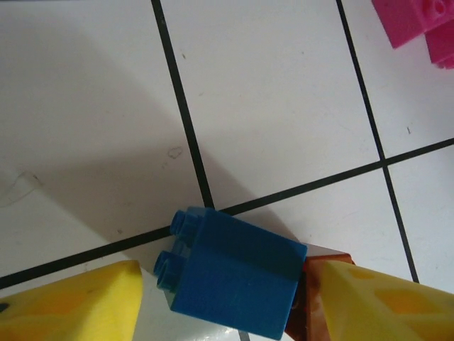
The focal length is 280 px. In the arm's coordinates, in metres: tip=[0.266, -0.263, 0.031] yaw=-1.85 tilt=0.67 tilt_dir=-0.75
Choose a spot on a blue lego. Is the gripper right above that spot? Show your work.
Blue lego: at (229, 273)
Where the gripper would land: (229, 274)
Error right in the picture ~ -0.002 m
Error up in the picture ~ 0.001 m
Picture right, in the arm's axes = (cos(yaw), sin(yaw)) = (cos(-1.85), sin(-1.85)) = (-0.276, -0.961)
Picture up, in the arm's axes = (-sin(yaw), cos(yaw)) = (0.961, -0.276)
Move = error right * picture right + error up * picture up = -0.002 * (-0.276, -0.961) + 0.001 * (0.961, -0.276) = (0.002, 0.002) m
New position = tip + move = (0.266, -0.263) + (0.002, 0.002) = (0.268, -0.261) m
Length of the move = sqrt(0.002**2 + 0.002**2) = 0.003 m
Lined up (within 0.02 m)? 0.003 < 0.02, so yes
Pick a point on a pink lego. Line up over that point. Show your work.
Pink lego: at (406, 19)
Where the gripper would land: (229, 274)
Error right in the picture ~ 0.104 m
Error up in the picture ~ 0.122 m
Picture right, in the arm's axes = (cos(yaw), sin(yaw)) = (cos(-1.85), sin(-1.85)) = (-0.276, -0.961)
Picture up, in the arm's axes = (-sin(yaw), cos(yaw)) = (0.961, -0.276)
Move = error right * picture right + error up * picture up = 0.104 * (-0.276, -0.961) + 0.122 * (0.961, -0.276) = (0.089, -0.134) m
New position = tip + move = (0.266, -0.263) + (0.089, -0.134) = (0.355, -0.397) m
Length of the move = sqrt(0.089**2 + (-0.134)**2) = 0.161 m
Lined up before the move (within 0.02 m)? 0.161 >= 0.02, so no
